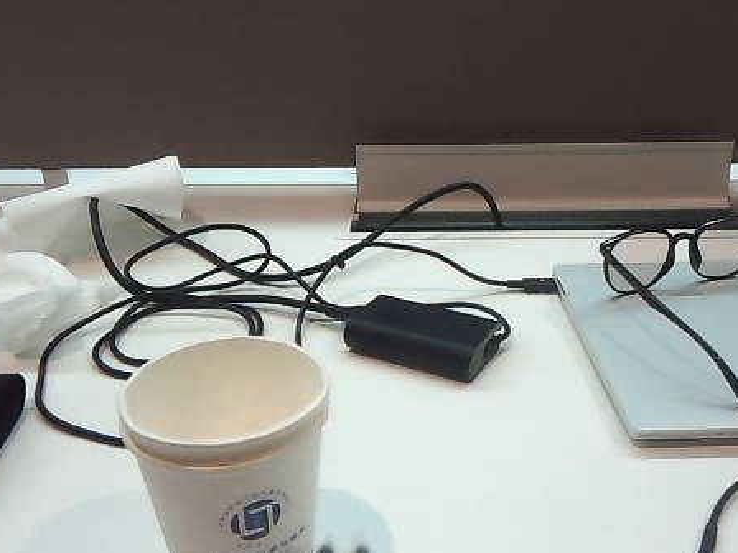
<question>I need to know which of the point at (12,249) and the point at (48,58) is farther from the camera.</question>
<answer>The point at (48,58)</answer>
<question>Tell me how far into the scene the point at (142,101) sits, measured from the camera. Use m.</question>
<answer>0.761 m</answer>
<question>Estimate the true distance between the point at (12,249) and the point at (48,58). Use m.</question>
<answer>0.231 m</answer>
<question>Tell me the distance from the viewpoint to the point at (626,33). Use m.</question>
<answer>0.707 m</answer>
